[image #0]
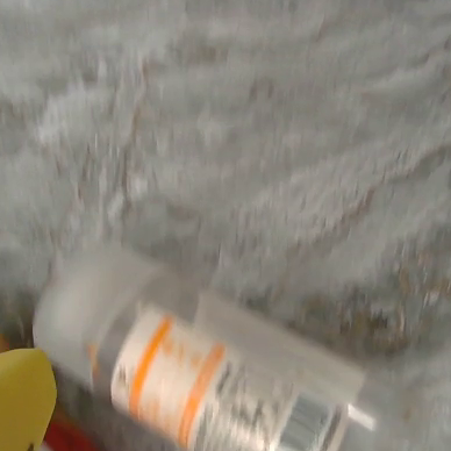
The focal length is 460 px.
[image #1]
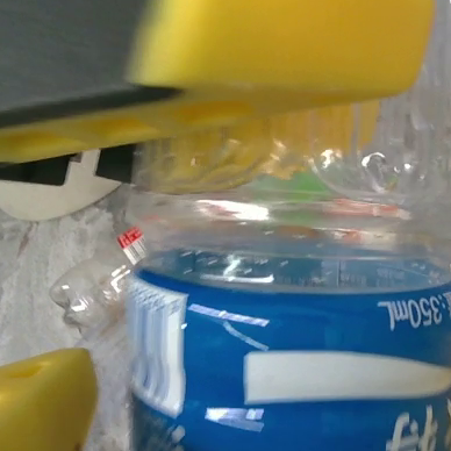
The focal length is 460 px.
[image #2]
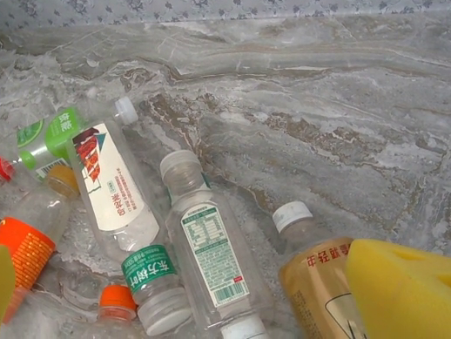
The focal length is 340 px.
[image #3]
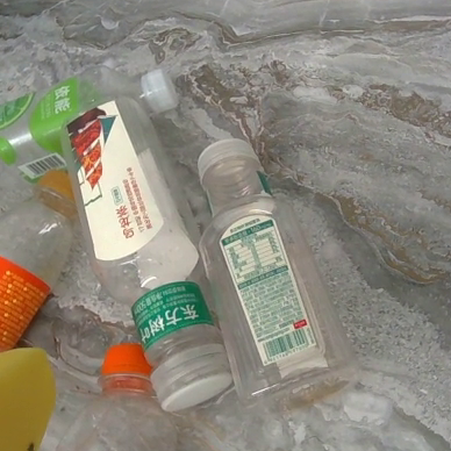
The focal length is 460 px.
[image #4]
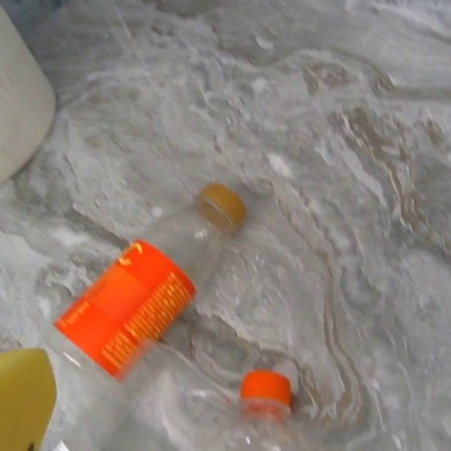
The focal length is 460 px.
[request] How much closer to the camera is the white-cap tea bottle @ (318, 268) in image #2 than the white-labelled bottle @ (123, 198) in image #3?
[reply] 0.040 metres.
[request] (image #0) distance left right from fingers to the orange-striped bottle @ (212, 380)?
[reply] Left: 0.021 metres.
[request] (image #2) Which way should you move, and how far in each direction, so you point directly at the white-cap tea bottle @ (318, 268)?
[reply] Right: 0.094 metres and down: 0.107 metres.
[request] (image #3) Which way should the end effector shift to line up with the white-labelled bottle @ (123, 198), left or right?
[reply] Left.
